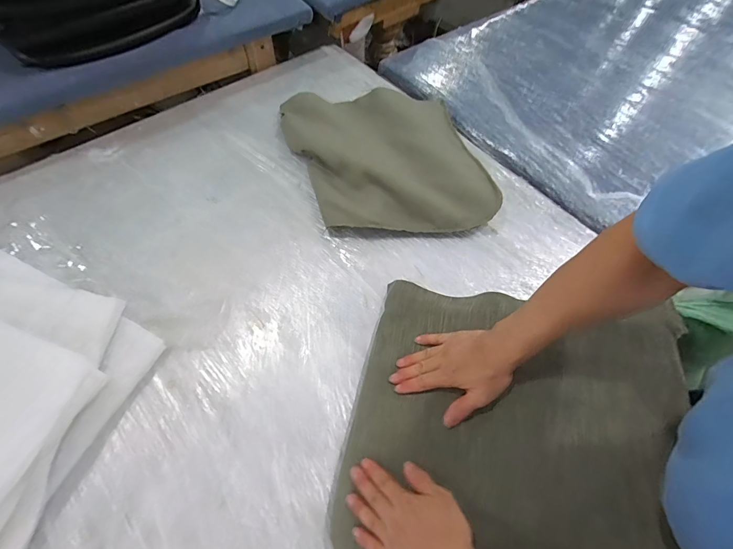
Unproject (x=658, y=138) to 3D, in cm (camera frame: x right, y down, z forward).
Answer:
(79.9, -37.3, 98.8)

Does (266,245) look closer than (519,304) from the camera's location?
No

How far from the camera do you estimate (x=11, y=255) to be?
2.249 feet

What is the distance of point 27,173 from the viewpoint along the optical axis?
802mm

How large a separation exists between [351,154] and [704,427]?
2.317 ft

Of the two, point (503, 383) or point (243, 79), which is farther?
point (243, 79)

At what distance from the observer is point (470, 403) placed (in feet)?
1.67

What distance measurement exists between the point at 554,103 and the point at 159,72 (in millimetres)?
1044

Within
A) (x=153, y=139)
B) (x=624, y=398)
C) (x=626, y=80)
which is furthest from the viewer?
(x=626, y=80)

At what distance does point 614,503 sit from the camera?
1.393 ft

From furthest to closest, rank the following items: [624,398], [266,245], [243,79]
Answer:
[243,79] > [266,245] > [624,398]

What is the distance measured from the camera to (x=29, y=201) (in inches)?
30.06

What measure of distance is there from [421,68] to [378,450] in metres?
1.01

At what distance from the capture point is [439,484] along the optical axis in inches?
18.62

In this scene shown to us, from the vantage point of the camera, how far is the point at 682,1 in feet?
4.53

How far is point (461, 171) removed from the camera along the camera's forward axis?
792 mm

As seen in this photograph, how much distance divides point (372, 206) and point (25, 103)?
2.543 ft

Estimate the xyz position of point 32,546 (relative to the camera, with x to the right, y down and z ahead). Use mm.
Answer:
(-457, 373, 496)

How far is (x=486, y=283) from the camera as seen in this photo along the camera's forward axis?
738mm

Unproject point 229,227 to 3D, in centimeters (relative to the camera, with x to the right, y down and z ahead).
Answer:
(-29.3, -10.2, 77.4)

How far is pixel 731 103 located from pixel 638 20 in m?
0.51

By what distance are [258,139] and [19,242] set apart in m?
0.53

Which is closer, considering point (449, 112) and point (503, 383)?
point (503, 383)
